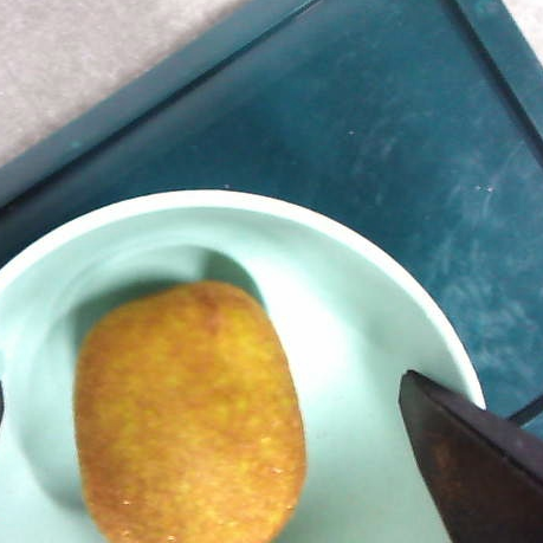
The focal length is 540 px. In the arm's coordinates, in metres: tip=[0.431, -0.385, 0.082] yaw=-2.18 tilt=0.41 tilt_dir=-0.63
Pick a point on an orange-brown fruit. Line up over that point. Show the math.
Orange-brown fruit: pixel (188, 419)
Where the gripper would land: (208, 388)
Error right in the picture ≈ -0.005 m
Error up in the picture ≈ -0.006 m
Picture right, in the arm's axes = (cos(yaw), sin(yaw)) = (cos(-2.18), sin(-2.18)) = (-0.572, -0.820)
Picture up, in the arm's axes = (-sin(yaw), cos(yaw)) = (0.820, -0.572)
Move = error right × picture right + error up × picture up = -0.005 × (-0.572, -0.820) + (-0.006) × (0.820, -0.572) = (-0.002, 0.008) m
Target = tip + move = (0.431, -0.385) + (-0.002, 0.008) = (0.429, -0.377) m
Distance to move = √((-0.002)² + 0.008²) = 0.008 m
Lined up before moving (within 0.02 m)? 0.008 < 0.02, so yes
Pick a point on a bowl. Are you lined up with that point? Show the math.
Bowl: pixel (349, 295)
Where the gripper would land: (208, 388)
Error right in the picture ≈ 0.039 m
Error up in the picture ≈ 0.021 m
Picture right, in the arm's axes = (cos(yaw), sin(yaw)) = (cos(-2.18), sin(-2.18)) = (-0.572, -0.820)
Picture up, in the arm's axes = (-sin(yaw), cos(yaw)) = (0.820, -0.572)
Move = error right × picture right + error up × picture up = 0.039 × (-0.572, -0.820) + 0.021 × (0.820, -0.572) = (-0.005, -0.044) m
Target = tip + move = (0.431, -0.385) + (-0.005, -0.044) = (0.426, -0.429) m
Distance to move = √((-0.005)² + (-0.044)²) = 0.044 m
Lined up (within 0.02 m)? 0.044 ≥ 0.02, so no
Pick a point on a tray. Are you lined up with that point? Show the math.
Tray: pixel (386, 129)
Where the gripper would land: (208, 388)
Error right in the picture ≈ 0.058 m
Error up in the picture ≈ 0.073 m
Picture right, in the arm's axes = (cos(yaw), sin(yaw)) = (cos(-2.18), sin(-2.18)) = (-0.572, -0.820)
Picture up, in the arm's axes = (-sin(yaw), cos(yaw)) = (0.820, -0.572)
Move = error right × picture right + error up × picture up = 0.058 × (-0.572, -0.820) + 0.073 × (0.820, -0.572) = (0.027, -0.089) m
Target = tip + move = (0.431, -0.385) + (0.027, -0.089) = (0.458, -0.474) m
Distance to move = √(0.027² + (-0.089)²) = 0.093 m
Lined up (within 0.02 m)? 0.093 ≥ 0.02, so no
